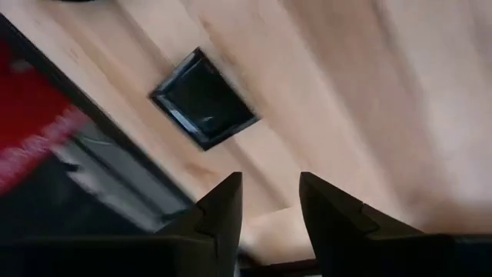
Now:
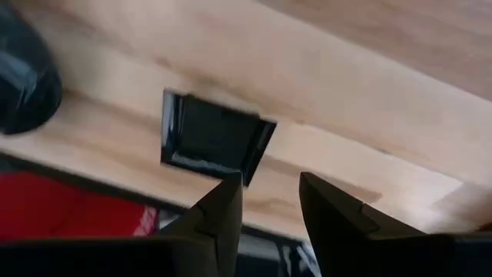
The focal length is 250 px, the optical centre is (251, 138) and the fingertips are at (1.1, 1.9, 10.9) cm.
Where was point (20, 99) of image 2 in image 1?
out of view
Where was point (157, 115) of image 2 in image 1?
[168, 57]
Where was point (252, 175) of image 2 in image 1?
[211, 146]
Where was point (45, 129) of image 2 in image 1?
[54, 5]
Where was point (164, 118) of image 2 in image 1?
[177, 65]
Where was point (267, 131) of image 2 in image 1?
[249, 123]
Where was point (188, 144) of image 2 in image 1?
[177, 93]
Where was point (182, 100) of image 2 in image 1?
[202, 61]
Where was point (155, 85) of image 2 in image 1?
[188, 36]
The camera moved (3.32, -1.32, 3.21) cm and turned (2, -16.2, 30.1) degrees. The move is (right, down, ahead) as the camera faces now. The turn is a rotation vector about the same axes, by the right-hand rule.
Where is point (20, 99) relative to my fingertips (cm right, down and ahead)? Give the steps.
Same point in image 1: out of view, so can't triangulate
Depth by eye ≈ 13.3 cm
Right of the camera ≈ -12.5 cm
Down from the camera ≈ -2.1 cm
From the fingertips = (right, down, depth) − fingertips = (-12.5, -2.1, 13.3) − (1.1, 1.9, 10.9) = (-13.6, -4.0, 2.4) cm
Between the fingers? no
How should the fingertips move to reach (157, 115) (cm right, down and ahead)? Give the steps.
Same point in image 1: (168, 57)
Lens distortion: small
Corrected for the turn = (168, 57) rotated by (-2, 16.2, -30.1) degrees = (214, 102)
Shift in x = 214 − 157 = 57 px
Pixels from centre = 214 − 251 = -37 px
Depth = (focal length × move right − pixels from centre × move ahead) ÷ shift = (250 × 3.32 − (-37) × 3.21) ÷ 57 = (830 − (-118.77)) ÷ 57 = 948.77 ÷ 57 = 16.6 cm
Right of the camera = (x − centre x) × depth ÷ focal length = (157 − 251) × 16.6 ÷ 250 = -6.2 cm
Down from the camera = (y − centre y) × depth ÷ focal length = (115 − 138) × 16.6 ÷ 250 = -1.5 cm
From the fingertips = (right, down, depth) − fingertips = (-6.2, -1.5, 16.6) − (1.1, 1.9, 10.9) = (-7.3, -3.4, 5.7) cm
Between the fingers? no
